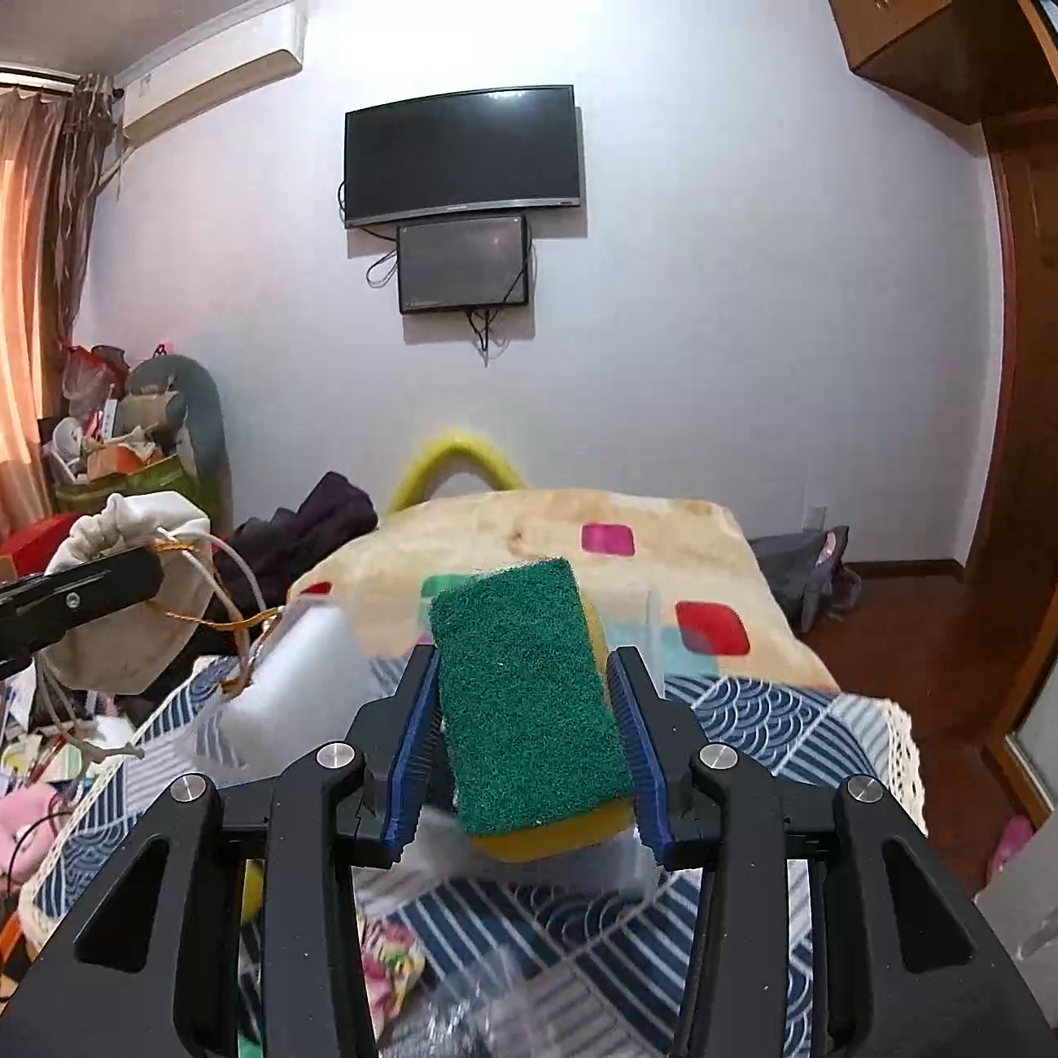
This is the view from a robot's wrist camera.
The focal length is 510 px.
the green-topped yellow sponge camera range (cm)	10.1
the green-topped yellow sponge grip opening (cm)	3.5
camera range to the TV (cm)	115.8
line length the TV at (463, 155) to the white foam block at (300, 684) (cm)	151.0
